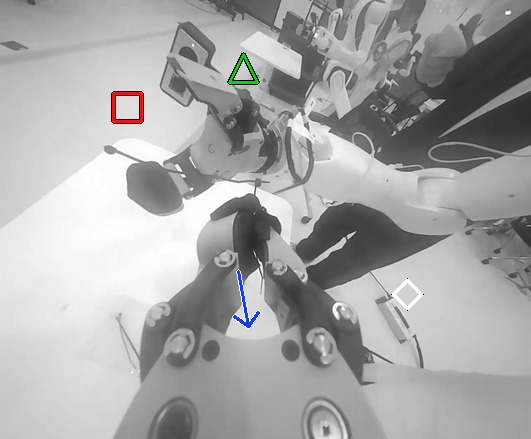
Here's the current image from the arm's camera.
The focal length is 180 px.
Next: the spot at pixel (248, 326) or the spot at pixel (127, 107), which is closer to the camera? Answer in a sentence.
Of the spot at pixel (248, 326) and the spot at pixel (127, 107), the camera is closer to the spot at pixel (248, 326).
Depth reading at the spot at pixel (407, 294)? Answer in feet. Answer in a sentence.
The spot at pixel (407, 294) appears at a camera distance of 5.2 ft.
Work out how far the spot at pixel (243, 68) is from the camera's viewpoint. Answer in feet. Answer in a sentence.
The spot at pixel (243, 68) has a depth from the camera of 10.4 ft.
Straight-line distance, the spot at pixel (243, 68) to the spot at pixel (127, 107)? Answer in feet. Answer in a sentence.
The spot at pixel (127, 107) lies at a distance from the spot at pixel (243, 68) of about 7.9 ft.
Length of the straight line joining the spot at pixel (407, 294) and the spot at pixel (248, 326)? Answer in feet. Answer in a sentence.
The straight-line distance between the spot at pixel (407, 294) and the spot at pixel (248, 326) is 6.0 ft.
